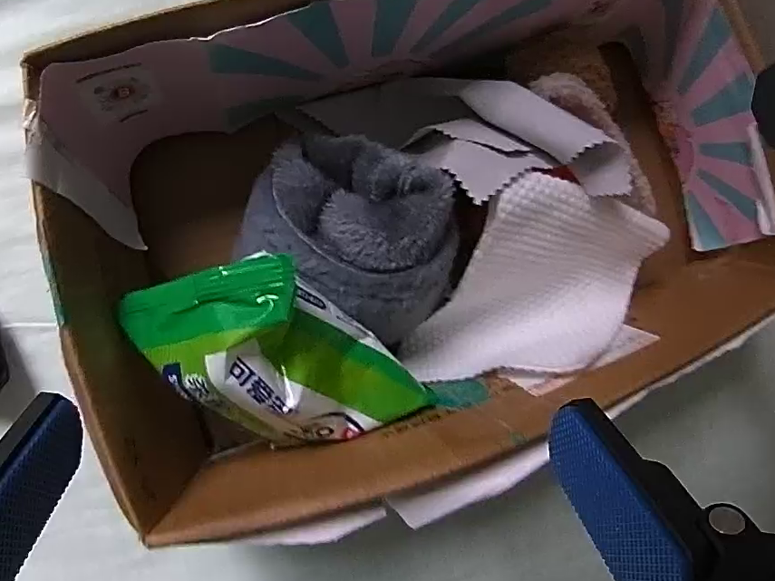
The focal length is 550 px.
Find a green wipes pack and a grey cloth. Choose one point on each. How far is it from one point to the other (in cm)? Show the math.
Green wipes pack: at (249, 343), depth ≈ 15.7 cm
Grey cloth: at (364, 225), depth ≈ 18.3 cm
Offset in the image plane ≈ 5.0 cm
Depth offset = 18.3 − 15.7 = 2.6 cm
Distance = √(offset in the image plane² + depth offset²) = √(5.0² + 2.6²) = 5.6 cm
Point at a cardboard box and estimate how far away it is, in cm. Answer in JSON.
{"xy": [697, 298], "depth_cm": 20.8}
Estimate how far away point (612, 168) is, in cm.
18.4
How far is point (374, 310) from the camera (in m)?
0.19
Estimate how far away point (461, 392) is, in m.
0.20
